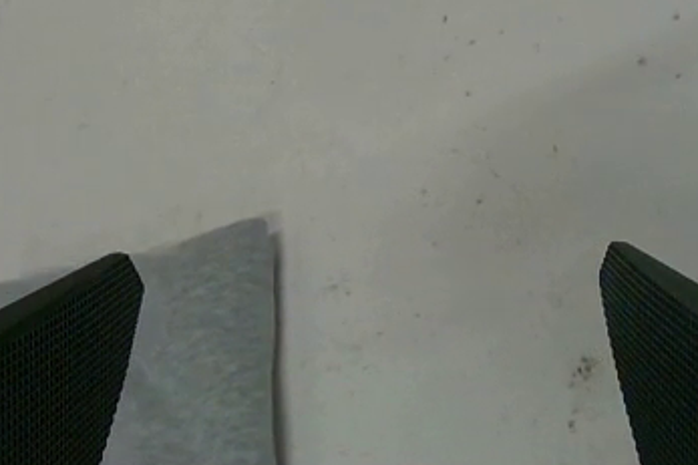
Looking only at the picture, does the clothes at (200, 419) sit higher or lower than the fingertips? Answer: Lower
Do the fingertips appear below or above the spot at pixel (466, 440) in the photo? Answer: Above
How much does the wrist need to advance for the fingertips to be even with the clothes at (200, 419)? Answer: 5.9cm
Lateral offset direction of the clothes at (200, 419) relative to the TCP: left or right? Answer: Left
